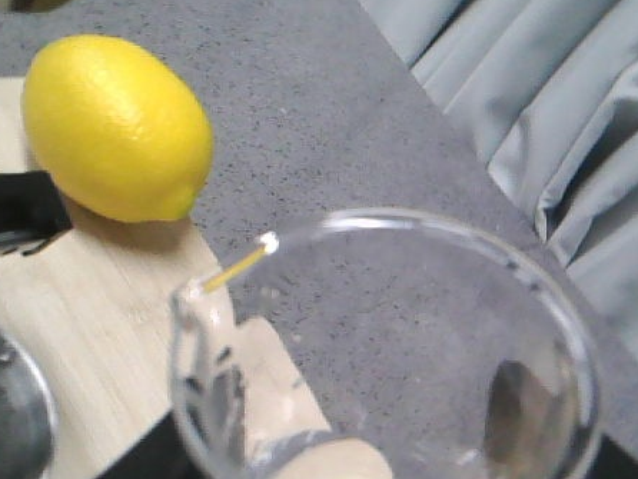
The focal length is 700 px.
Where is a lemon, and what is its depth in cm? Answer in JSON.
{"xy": [119, 130], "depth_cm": 26.5}
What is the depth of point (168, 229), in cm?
32.1
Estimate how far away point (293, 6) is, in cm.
58.3
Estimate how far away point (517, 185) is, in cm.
59.7
